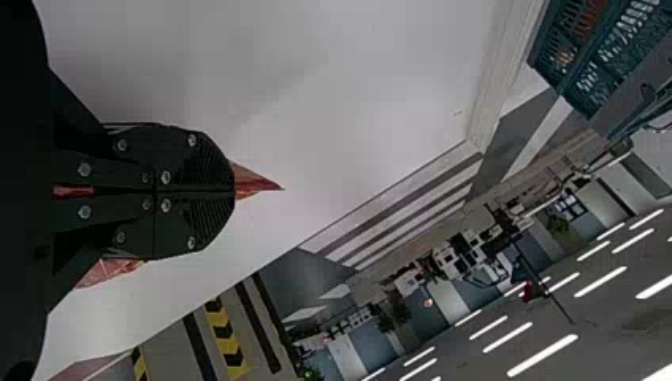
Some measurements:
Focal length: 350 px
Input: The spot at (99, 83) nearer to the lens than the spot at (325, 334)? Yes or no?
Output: Yes.
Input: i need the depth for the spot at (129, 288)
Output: 46.4 cm.
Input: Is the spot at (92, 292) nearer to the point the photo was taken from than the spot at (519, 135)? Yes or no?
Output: Yes.
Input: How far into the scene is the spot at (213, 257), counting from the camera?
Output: 52.1 cm.
